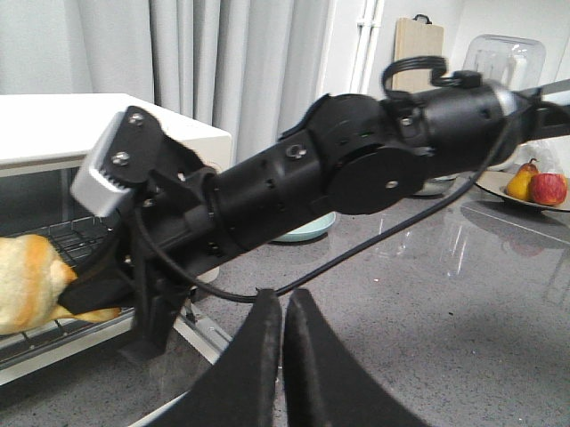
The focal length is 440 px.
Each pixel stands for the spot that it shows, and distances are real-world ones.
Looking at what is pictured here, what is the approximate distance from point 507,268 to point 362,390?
668mm

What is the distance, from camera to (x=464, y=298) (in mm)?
565

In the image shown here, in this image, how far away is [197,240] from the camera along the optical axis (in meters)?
0.262

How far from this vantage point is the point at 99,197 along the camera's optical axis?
22.4cm

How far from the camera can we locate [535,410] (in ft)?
1.331

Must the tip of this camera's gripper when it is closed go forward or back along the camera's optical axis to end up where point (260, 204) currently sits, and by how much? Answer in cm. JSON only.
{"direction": "forward", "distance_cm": 13.6}

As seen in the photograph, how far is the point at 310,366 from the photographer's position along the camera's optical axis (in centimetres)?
7.6

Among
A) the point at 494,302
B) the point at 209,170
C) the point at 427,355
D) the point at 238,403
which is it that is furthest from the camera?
the point at 494,302

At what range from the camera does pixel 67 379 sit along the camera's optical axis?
1.240 feet

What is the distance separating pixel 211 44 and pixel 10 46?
0.300 m

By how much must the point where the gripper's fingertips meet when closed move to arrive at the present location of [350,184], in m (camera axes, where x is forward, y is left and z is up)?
(0.125, -0.036, 0.039)

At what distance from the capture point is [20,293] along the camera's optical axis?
0.286m

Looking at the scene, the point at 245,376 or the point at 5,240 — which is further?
the point at 5,240

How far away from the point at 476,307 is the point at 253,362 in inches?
21.40

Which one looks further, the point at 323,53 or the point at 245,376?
the point at 323,53

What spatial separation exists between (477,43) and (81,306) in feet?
4.082

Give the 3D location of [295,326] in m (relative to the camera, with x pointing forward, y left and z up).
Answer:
(0.091, -0.002, -0.027)

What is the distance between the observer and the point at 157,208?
0.880 feet

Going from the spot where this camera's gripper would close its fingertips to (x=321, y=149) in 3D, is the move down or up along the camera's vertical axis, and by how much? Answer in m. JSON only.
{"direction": "up", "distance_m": 0.059}

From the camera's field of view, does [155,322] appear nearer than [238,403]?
No

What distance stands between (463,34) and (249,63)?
76.9 cm

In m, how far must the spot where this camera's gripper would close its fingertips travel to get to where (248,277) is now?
0.446

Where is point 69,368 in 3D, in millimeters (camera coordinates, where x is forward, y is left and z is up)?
(388, 189, -151)

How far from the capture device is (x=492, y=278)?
2.038 ft

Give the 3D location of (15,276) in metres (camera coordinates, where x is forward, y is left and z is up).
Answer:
(0.289, 0.176, -0.052)

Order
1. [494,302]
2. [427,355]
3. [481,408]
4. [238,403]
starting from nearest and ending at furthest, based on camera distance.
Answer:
[238,403], [481,408], [427,355], [494,302]

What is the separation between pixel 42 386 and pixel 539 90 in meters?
0.426
